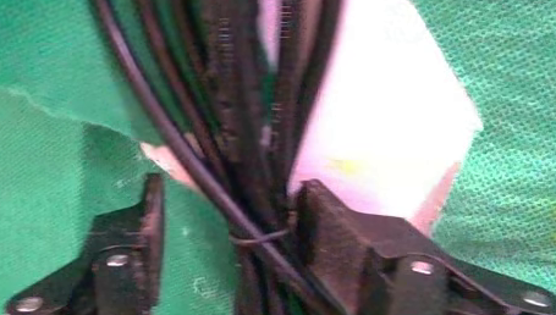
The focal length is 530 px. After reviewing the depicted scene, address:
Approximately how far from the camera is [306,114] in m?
0.15

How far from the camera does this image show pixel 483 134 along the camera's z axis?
15.3cm

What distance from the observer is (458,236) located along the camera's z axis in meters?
0.17

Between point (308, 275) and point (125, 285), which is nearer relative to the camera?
point (125, 285)

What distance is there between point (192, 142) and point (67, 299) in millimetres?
62

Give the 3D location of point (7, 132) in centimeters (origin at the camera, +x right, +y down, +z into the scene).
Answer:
(-10.5, -1.0, 19.5)

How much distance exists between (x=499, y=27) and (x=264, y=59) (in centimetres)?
6.0

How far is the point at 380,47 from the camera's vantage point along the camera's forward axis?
5.95 inches

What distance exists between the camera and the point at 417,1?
14.5cm

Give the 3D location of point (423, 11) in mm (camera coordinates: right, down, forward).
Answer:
(37, -37, 146)

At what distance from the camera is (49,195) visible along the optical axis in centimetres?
20.1

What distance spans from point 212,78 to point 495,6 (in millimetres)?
73

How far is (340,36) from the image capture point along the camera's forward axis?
0.15 meters

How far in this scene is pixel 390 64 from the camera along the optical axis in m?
0.15

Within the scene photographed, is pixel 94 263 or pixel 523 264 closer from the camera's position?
pixel 94 263

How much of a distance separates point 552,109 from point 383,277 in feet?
0.21
